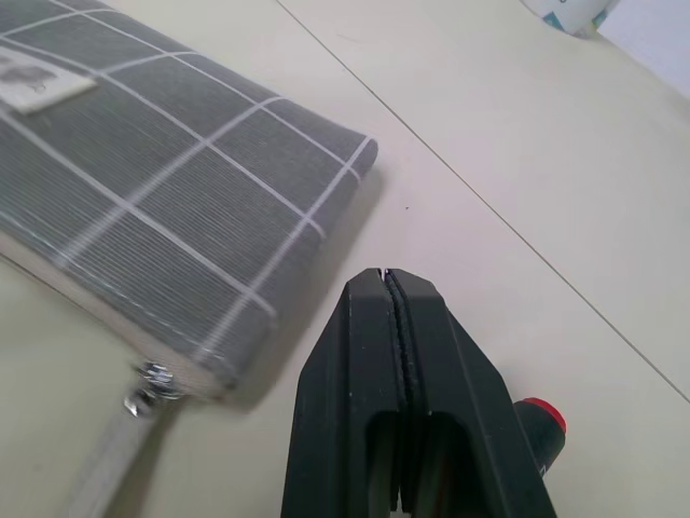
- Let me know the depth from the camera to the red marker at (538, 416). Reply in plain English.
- Maybe 4.7 inches.
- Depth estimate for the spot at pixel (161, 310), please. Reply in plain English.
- Somewhere near 4.1 inches.
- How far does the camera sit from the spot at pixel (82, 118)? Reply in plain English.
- 4.9 inches or so.
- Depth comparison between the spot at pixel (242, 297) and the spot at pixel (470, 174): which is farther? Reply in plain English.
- The spot at pixel (470, 174), it's more distant.
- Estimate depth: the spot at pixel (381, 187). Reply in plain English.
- 7.5 inches, roughly.
